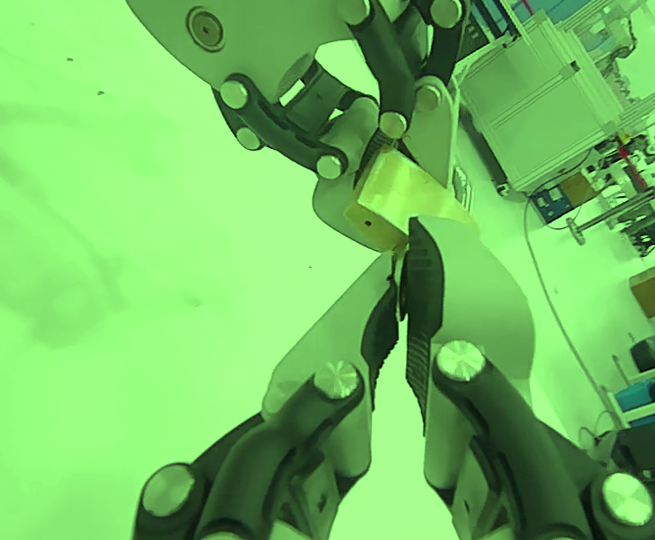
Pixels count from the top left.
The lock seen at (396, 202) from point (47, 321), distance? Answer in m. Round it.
0.16
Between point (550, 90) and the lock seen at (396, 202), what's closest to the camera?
lock seen at (396, 202)
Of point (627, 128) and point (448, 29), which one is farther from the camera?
point (627, 128)
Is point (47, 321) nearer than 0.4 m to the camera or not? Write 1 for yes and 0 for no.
1
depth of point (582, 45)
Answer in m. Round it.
3.01
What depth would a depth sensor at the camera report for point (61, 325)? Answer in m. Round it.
0.21
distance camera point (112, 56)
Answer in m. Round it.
0.29
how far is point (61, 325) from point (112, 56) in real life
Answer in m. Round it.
0.18
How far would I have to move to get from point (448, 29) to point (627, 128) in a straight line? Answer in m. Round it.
3.50
